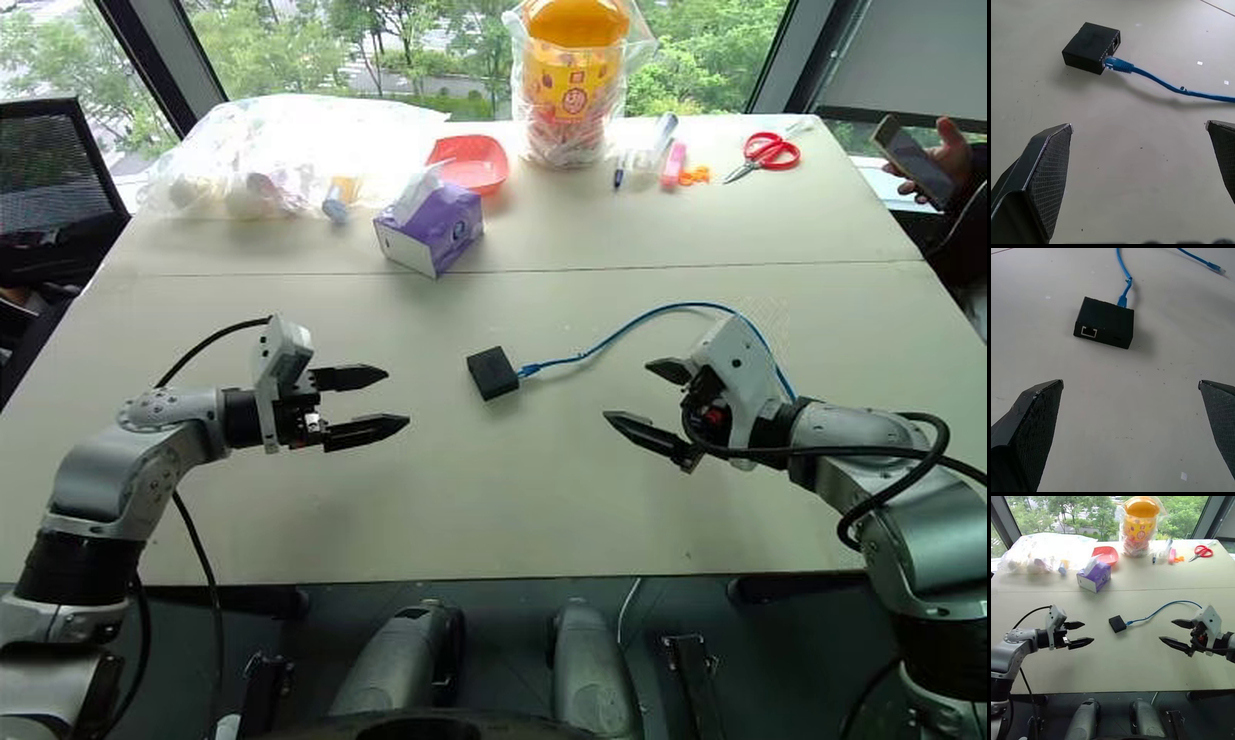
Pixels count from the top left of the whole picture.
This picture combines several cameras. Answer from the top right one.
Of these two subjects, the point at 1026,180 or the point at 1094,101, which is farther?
the point at 1094,101

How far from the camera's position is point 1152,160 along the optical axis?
0.16 m

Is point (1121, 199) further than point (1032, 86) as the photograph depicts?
No

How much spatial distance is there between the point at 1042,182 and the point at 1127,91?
0.16m

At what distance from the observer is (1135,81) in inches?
8.65

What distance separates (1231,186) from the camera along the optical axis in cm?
8.0

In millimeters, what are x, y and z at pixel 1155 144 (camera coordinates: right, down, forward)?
(35, 19, 173)

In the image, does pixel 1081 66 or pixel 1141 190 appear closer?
pixel 1141 190

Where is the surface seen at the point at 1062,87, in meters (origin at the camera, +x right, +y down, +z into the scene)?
(-0.052, -0.036, 0.219)

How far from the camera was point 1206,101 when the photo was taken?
0.654 feet

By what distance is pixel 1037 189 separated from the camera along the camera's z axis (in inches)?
2.49

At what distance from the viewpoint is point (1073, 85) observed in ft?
0.72

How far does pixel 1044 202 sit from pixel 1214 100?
7.20 inches

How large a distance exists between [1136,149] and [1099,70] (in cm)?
10.0

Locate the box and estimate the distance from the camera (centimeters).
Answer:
[1091,48], 22.7 centimeters

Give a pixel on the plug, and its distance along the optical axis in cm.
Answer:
(1117,64), 21.8 cm

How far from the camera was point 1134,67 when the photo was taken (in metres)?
0.21

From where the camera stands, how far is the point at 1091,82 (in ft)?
0.73

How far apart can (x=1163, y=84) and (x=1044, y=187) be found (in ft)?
0.55
